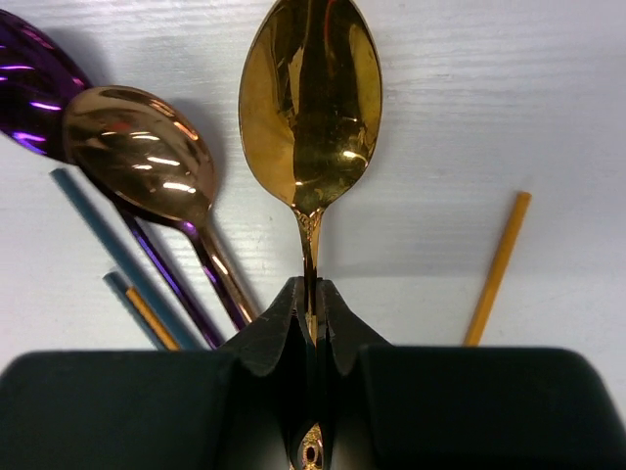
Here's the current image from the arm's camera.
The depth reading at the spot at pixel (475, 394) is 3 cm.
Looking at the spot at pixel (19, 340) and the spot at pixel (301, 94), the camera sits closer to the spot at pixel (301, 94).
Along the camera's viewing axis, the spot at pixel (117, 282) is 16 cm out.
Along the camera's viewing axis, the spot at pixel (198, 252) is 15 cm out.
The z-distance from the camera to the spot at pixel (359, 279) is 16 cm.
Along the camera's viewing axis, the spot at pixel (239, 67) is 13 cm out.
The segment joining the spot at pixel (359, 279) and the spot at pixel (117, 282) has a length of 10 cm.
